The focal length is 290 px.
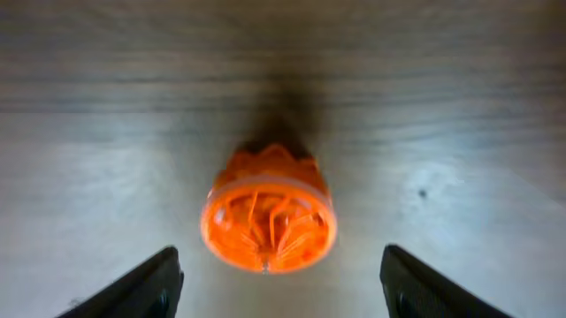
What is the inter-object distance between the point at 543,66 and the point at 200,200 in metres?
0.14

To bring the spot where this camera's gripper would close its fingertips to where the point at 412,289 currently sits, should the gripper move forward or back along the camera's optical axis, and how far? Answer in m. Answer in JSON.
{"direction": "back", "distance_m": 0.019}

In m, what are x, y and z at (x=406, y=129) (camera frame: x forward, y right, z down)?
(0.108, 0.046, -0.011)

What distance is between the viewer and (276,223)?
0.331ft

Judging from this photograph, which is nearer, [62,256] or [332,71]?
[332,71]

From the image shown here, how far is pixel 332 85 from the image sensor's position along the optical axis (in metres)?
0.10

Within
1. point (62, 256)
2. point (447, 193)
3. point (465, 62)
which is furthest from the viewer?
point (62, 256)

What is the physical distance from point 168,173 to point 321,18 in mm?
86

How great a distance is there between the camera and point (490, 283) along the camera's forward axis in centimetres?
16.4

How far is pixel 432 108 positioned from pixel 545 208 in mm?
81

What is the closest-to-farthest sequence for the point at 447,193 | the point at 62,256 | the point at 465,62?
the point at 465,62
the point at 447,193
the point at 62,256

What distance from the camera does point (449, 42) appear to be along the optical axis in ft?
0.29

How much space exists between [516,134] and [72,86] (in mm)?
165

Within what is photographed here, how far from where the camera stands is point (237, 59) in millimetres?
95

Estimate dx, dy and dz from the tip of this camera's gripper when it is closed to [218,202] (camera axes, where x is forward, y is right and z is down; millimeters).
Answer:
(3, -21, -19)

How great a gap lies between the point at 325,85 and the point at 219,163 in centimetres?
5.3

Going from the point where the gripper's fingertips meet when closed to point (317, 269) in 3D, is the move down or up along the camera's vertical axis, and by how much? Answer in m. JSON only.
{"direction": "down", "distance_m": 0.028}

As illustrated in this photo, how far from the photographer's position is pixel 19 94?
10.4cm

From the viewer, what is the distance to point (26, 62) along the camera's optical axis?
0.318ft

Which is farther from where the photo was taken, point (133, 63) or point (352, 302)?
point (352, 302)

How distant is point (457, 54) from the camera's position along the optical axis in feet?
0.30

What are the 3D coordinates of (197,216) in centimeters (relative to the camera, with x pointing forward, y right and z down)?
(13.9, -4.2, 2.8)

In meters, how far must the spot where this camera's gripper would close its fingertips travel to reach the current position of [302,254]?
0.02

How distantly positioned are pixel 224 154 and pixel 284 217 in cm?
3.7

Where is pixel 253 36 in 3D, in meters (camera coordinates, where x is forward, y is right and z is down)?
(0.091, -0.010, -0.039)

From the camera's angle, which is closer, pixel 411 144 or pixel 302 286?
pixel 411 144

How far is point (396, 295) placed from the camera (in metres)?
0.09
